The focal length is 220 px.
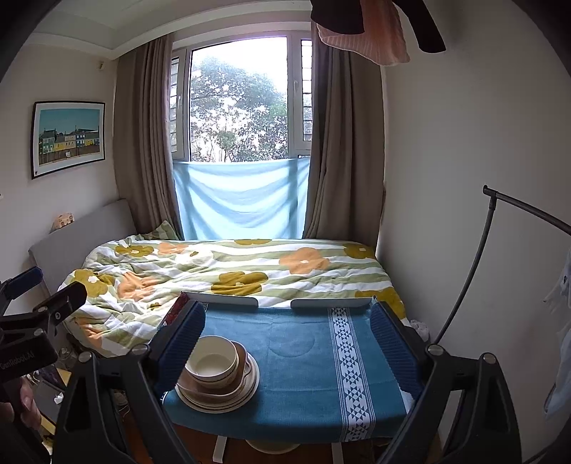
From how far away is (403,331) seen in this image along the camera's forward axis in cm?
8.7

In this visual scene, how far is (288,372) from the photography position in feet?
1.470

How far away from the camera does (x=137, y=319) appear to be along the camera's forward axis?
783 millimetres

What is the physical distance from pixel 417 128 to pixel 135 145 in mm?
2022

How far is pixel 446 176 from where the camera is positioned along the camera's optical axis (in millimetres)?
696

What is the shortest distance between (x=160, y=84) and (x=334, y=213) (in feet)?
5.719

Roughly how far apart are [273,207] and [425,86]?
139.5cm

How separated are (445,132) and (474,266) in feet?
1.977

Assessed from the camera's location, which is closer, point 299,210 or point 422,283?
point 422,283

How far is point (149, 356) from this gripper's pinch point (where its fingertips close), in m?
0.084

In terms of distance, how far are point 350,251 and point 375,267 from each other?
0.228 meters

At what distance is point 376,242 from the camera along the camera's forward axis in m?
1.539

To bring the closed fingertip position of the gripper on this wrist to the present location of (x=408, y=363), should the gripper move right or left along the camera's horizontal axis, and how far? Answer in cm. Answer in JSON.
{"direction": "right", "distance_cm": 5.0}

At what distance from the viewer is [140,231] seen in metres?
1.675

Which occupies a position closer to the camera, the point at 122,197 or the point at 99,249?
the point at 99,249

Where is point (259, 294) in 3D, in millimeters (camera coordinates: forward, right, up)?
(984, -120, -231)

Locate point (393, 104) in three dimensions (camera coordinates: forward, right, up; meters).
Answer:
(1.065, 0.682, 0.892)

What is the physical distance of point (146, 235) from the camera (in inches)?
64.07

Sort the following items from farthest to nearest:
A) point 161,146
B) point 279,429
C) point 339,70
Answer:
1. point 161,146
2. point 339,70
3. point 279,429

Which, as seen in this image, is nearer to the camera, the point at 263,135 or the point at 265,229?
the point at 263,135

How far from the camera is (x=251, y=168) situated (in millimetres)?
1639

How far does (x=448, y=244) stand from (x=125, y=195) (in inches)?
88.89

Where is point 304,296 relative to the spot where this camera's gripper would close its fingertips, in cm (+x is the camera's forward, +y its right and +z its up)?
(88.0, 8.3, -21.0)

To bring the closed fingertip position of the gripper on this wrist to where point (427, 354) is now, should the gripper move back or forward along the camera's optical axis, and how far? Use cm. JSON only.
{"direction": "back", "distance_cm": 6.1}

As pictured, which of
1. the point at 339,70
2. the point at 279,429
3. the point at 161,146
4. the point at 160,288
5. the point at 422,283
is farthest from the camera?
the point at 161,146

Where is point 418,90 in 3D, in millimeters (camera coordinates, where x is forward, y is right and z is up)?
(754, 670, 781)

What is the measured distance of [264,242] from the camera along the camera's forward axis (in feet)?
4.897
